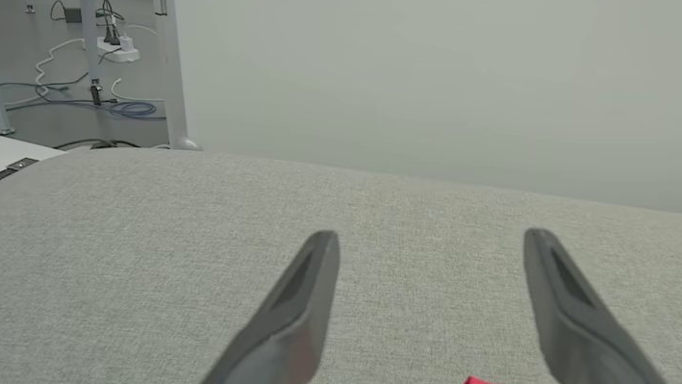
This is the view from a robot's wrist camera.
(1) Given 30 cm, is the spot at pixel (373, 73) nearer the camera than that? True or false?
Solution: False
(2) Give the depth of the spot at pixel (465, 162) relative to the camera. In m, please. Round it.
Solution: About 0.70 m
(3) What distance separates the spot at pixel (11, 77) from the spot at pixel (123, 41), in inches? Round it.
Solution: About 17 in
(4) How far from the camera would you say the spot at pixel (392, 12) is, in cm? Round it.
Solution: About 62 cm
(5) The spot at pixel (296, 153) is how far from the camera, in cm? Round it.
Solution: About 75 cm
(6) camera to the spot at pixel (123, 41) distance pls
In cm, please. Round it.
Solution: About 198 cm
